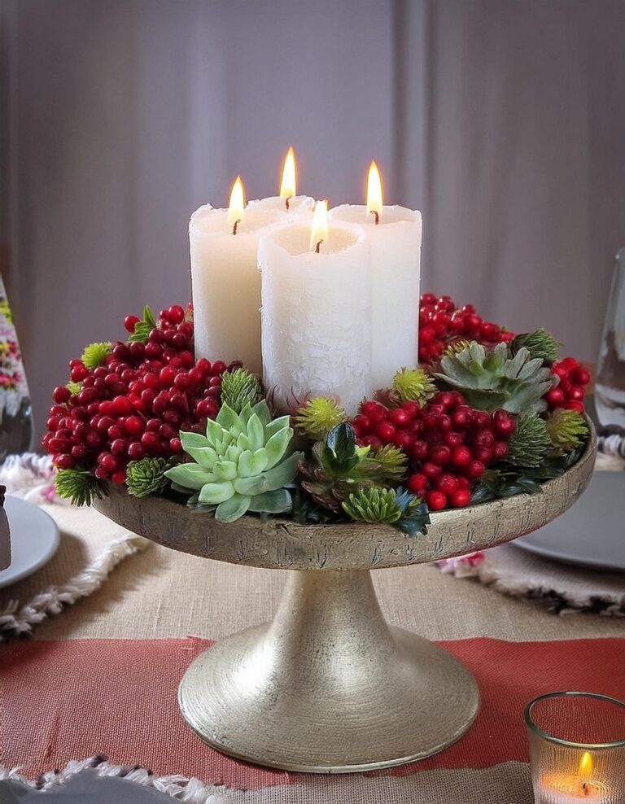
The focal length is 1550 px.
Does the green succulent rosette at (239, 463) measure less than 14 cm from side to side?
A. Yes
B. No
A
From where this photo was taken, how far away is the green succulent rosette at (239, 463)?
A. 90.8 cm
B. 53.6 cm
A
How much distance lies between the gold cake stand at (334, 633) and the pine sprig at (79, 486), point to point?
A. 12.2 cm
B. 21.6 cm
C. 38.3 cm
B
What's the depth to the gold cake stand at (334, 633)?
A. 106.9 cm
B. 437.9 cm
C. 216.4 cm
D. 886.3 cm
A
